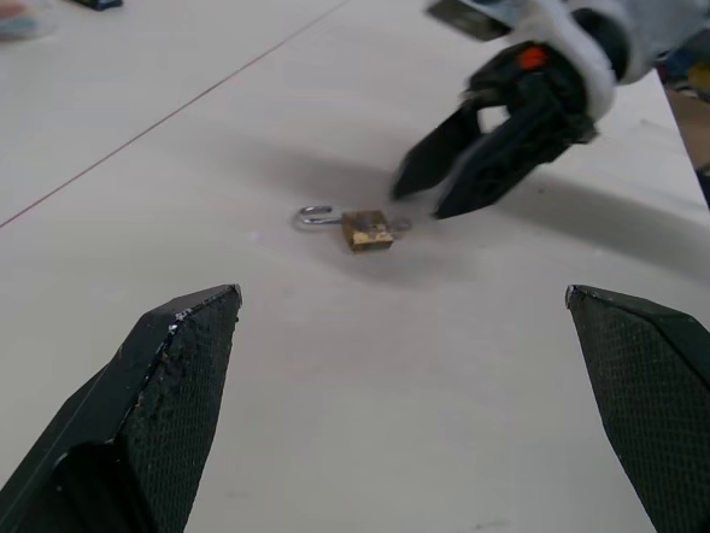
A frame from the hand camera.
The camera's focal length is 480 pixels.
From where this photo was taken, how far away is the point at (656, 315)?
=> 75 mm.
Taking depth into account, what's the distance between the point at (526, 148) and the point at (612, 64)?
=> 61 mm.
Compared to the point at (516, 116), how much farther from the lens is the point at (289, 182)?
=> 62 mm.
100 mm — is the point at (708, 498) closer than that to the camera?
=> Yes.
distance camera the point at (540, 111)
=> 201 mm.
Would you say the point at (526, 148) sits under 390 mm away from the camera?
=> Yes.
